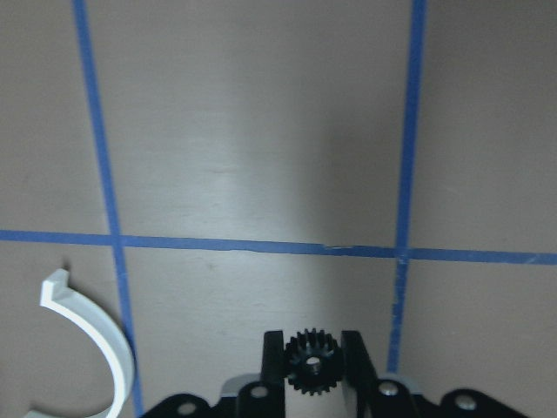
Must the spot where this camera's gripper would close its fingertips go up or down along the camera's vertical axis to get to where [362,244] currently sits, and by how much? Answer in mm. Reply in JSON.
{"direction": "up", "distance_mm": 30}

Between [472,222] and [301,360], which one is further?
[472,222]

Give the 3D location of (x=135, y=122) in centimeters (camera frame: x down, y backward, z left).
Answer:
(-6.9, -31.3, 11.3)

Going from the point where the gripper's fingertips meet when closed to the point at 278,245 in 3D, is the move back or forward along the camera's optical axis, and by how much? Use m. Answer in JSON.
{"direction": "forward", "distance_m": 0.176}

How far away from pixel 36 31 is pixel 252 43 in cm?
16.2

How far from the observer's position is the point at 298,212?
32.6 cm

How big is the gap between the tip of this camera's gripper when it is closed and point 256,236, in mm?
182

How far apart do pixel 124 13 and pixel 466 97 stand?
254mm

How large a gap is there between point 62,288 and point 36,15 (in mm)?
220

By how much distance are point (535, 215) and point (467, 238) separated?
5.3 centimetres

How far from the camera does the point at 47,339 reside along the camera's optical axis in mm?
382

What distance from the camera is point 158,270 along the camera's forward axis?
351mm

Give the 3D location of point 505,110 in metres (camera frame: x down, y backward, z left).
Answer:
(-0.073, -0.292, -0.163)

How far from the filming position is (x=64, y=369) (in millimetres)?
391

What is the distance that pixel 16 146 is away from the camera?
32.6 cm

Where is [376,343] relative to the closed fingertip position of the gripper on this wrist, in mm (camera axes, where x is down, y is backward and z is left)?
(61, -198, -72)

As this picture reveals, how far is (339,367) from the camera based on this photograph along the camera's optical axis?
5.26 inches

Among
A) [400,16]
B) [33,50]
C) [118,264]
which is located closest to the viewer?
[400,16]

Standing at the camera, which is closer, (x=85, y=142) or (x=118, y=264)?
(x=85, y=142)

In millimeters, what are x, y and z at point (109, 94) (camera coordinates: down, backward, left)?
(-89, -308, 131)

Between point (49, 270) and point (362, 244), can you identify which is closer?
point (362, 244)

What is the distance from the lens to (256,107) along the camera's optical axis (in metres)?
0.304

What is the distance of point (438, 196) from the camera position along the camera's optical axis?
0.315 meters

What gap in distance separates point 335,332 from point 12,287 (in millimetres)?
296

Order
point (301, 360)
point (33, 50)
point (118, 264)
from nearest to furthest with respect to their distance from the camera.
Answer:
point (301, 360) < point (33, 50) < point (118, 264)

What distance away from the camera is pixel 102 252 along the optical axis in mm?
350

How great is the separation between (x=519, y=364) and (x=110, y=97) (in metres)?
0.410
